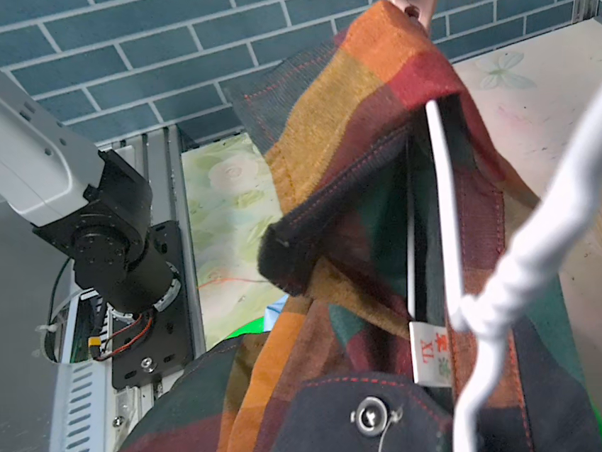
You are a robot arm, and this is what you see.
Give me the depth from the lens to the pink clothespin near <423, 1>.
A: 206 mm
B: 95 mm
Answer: A
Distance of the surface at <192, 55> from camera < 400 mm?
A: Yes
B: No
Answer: B
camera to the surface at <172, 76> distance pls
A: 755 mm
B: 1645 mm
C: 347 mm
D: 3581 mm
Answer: A
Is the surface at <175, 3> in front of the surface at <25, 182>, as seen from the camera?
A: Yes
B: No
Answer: B
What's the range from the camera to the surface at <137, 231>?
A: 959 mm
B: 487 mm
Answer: B
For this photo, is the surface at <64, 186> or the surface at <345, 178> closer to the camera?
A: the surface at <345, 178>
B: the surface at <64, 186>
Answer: A
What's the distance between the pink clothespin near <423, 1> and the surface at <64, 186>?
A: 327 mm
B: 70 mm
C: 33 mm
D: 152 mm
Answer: A
